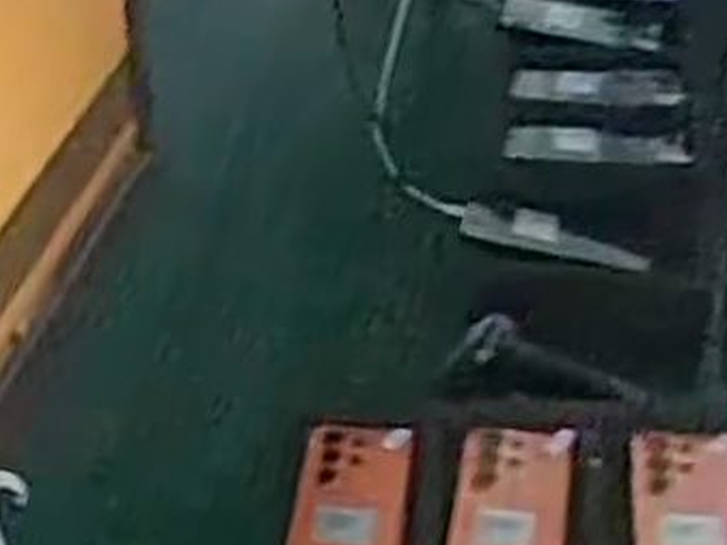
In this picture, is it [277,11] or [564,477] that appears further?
[277,11]

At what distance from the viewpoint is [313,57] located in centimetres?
131.4

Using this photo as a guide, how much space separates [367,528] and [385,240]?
295 millimetres

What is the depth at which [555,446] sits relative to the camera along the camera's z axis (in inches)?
38.30

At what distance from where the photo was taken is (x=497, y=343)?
1143 millimetres

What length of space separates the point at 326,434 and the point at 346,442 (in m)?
0.016

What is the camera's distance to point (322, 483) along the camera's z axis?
979 mm

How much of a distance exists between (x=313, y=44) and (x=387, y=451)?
463 millimetres

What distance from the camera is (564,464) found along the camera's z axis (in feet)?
3.163

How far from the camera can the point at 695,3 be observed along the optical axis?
1.312 m

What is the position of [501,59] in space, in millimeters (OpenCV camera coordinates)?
(121, -187, 1261)

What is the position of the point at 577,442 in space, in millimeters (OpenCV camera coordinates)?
(146, 117, 976)

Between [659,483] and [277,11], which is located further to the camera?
[277,11]

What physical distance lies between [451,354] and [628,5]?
0.371 m

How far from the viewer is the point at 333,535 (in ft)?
3.131

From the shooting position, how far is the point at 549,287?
1.157 metres

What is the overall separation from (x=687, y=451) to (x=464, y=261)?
26.0cm

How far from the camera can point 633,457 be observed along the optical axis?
37.65 inches

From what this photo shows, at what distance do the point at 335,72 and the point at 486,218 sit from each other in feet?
1.042

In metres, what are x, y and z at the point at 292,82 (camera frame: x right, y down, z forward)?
(-0.068, -0.179, 1.349)

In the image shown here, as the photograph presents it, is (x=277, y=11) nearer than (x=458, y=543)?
No
